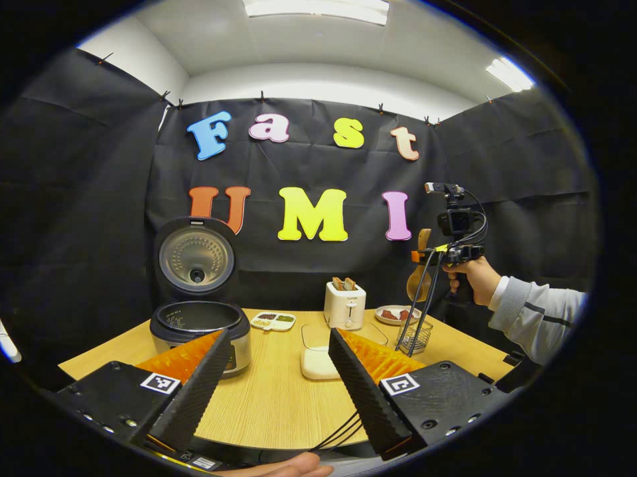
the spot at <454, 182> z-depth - 113.9 cm.
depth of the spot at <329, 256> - 103.3 cm.
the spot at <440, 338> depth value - 57.7 cm.
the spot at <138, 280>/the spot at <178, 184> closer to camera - The spot at <138, 280>.
